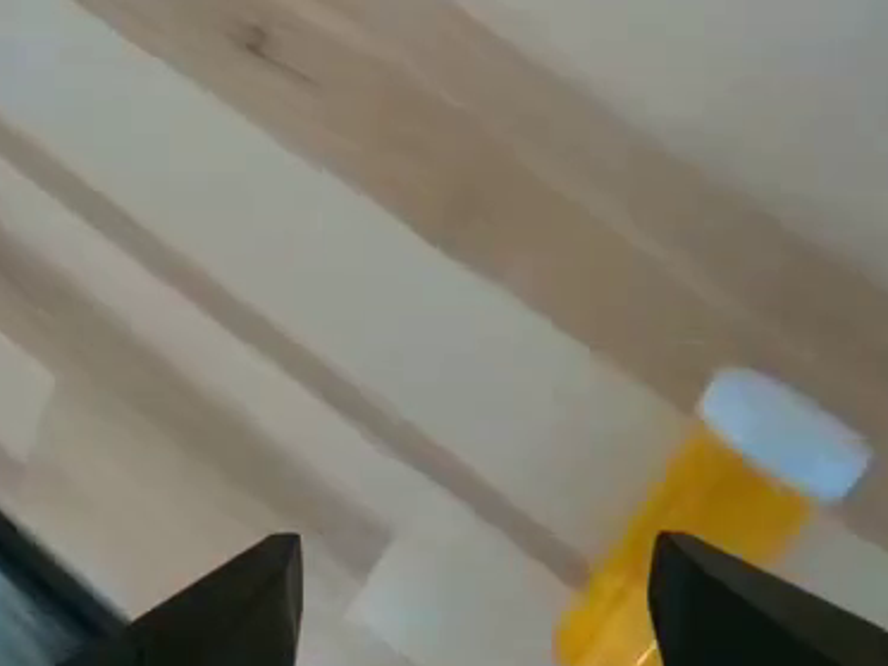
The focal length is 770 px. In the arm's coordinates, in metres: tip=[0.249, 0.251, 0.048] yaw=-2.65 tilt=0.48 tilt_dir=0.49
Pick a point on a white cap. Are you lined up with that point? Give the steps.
White cap: pixel (762, 416)
Spot straight below the gripper: (589, 440)
Gap right in the image ≈ 0.031 m
Gap up in the image ≈ 0.013 m
Image right, in the arm's axes = (cos(yaw), sin(yaw)) = (cos(-2.65), sin(-2.65)) = (-0.882, -0.472)
Image up, in the arm's axes = (-sin(yaw), cos(yaw)) = (0.472, -0.882)
Move = gap right · image right + gap up · image up = 0.031 · (-0.882, -0.472) + 0.013 · (0.472, -0.882) = (-0.021, -0.026) m
New position = tip + move = (0.249, 0.251) + (-0.021, -0.026) = (0.228, 0.225) m
Length of the move = √((-0.021)² + (-0.026)²) = 0.033 m
Lined up (within 0.02 m)? 0.033 ≥ 0.02, so no
